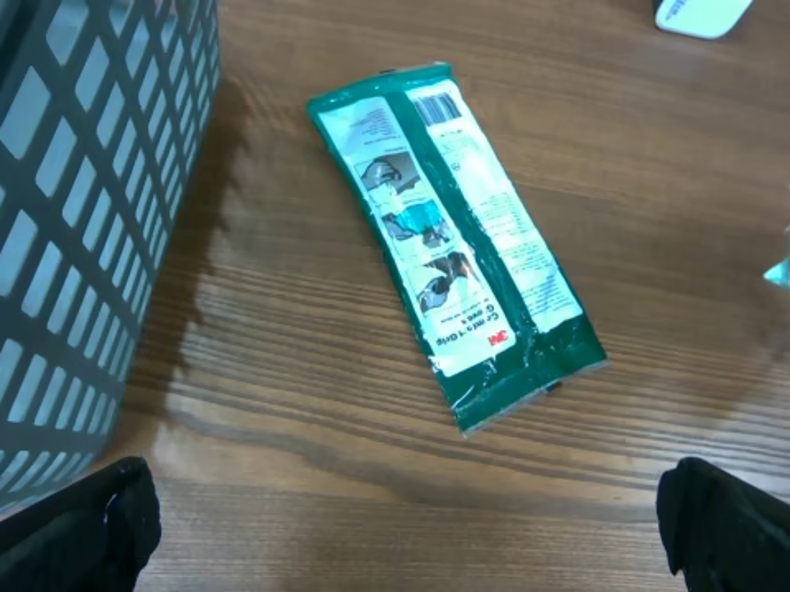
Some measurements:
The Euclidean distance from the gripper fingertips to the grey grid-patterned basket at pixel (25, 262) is 6.8 in.
